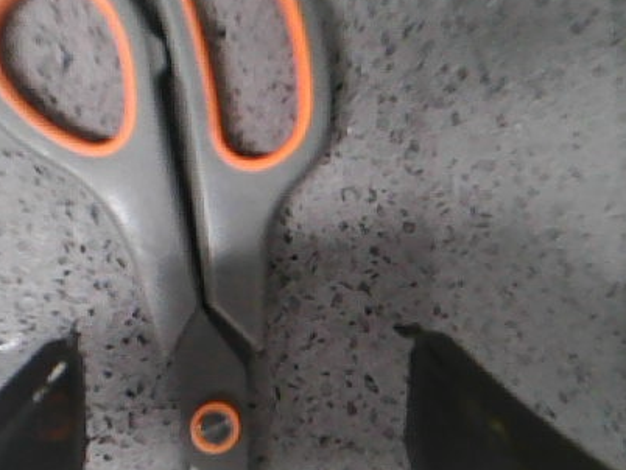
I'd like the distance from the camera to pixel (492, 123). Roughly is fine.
19 centimetres
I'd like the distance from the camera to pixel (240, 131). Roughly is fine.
18 centimetres
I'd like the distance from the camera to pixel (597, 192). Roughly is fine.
19 centimetres
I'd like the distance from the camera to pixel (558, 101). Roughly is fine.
19 centimetres
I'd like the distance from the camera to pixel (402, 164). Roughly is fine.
19 centimetres
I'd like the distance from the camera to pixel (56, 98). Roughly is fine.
17 centimetres
